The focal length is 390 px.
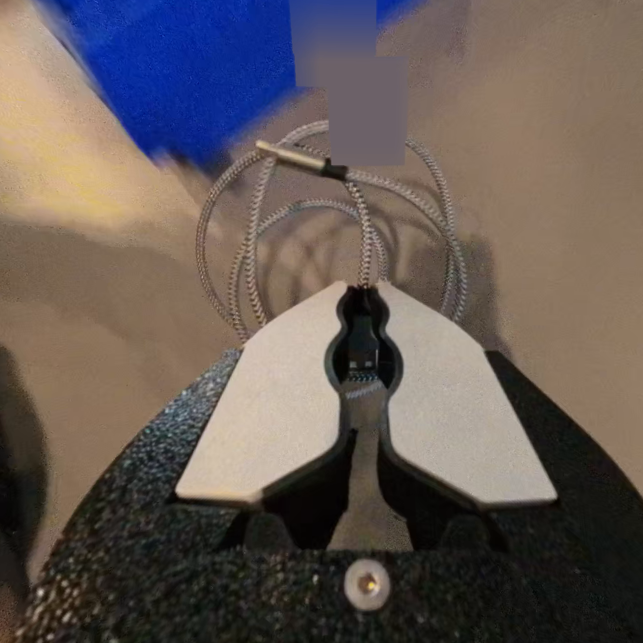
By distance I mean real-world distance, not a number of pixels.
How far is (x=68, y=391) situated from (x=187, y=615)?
0.847 ft

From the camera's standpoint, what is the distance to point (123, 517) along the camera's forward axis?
6.5 cm

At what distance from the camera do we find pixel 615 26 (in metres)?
0.226

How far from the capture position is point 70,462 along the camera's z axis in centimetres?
25.0

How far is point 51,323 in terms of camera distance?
0.286 metres

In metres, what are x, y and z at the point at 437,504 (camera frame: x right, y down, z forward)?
(0.021, 0.032, 0.066)

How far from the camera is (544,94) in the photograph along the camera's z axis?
0.747ft

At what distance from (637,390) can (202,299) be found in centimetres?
24.7

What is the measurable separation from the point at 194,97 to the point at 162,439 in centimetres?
22.7

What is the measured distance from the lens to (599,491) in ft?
0.198

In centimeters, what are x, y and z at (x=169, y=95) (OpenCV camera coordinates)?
(-8.2, -12.8, 22.8)

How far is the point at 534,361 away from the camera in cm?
18.9

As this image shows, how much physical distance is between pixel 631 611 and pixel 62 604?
74 mm

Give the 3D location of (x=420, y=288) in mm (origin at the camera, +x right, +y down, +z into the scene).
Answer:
(59, -19, 218)

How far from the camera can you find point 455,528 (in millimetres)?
58

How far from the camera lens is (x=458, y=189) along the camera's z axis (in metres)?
0.228
